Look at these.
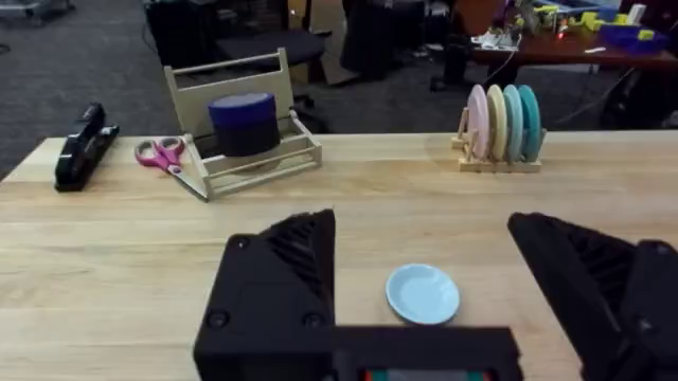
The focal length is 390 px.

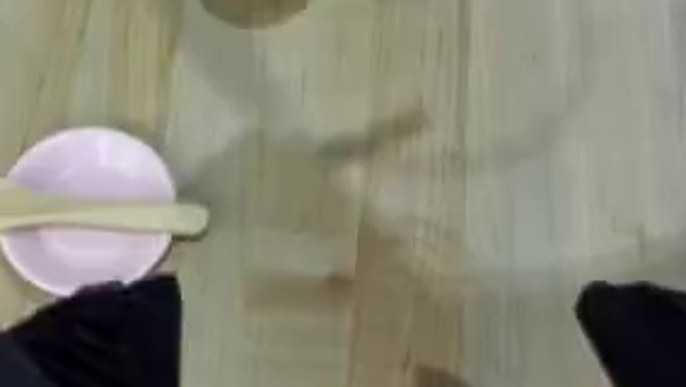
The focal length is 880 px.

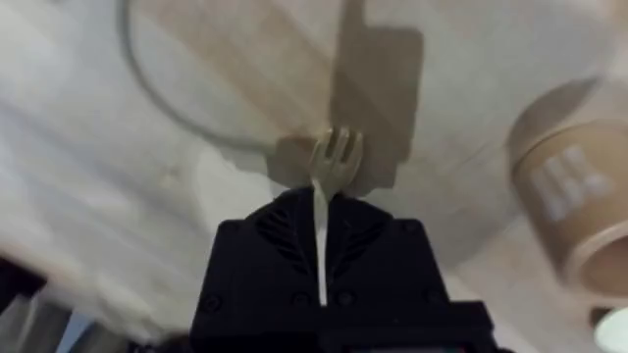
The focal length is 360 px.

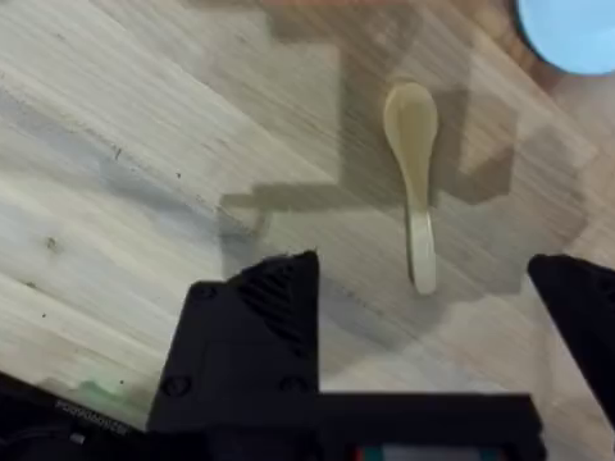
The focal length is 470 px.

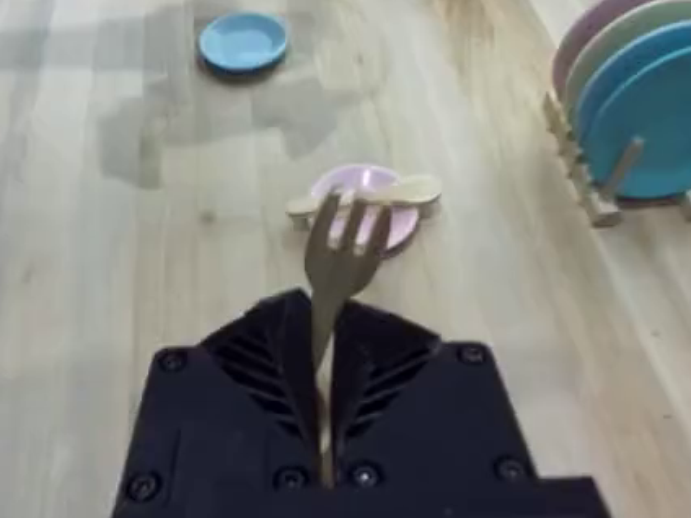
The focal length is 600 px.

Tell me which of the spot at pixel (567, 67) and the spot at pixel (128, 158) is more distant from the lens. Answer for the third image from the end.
spot at pixel (128, 158)

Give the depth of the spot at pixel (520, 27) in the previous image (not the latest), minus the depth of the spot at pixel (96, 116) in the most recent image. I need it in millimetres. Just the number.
-285

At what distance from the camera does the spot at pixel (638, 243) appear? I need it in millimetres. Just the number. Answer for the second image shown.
406

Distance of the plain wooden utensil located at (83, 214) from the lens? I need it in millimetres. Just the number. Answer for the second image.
365

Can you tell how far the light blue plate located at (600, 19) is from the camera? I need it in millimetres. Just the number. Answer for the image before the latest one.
200

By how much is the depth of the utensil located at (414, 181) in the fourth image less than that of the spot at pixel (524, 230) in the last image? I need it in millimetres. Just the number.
199

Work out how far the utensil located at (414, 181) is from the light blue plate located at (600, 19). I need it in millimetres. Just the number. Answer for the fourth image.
104

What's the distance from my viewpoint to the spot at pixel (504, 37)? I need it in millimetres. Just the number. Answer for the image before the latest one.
205

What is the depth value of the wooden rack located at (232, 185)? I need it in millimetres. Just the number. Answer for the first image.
576

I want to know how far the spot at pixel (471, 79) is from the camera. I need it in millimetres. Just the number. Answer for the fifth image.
513

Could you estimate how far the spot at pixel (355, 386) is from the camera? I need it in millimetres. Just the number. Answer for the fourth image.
284

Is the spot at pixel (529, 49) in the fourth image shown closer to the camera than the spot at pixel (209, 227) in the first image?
Yes.

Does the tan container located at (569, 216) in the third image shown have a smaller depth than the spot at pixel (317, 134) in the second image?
Yes.

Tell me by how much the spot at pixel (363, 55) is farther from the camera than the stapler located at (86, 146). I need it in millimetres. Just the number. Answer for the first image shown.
2399

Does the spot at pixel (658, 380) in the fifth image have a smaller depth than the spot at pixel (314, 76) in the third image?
No.

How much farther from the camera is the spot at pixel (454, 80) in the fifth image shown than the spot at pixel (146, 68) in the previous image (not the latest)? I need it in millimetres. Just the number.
310

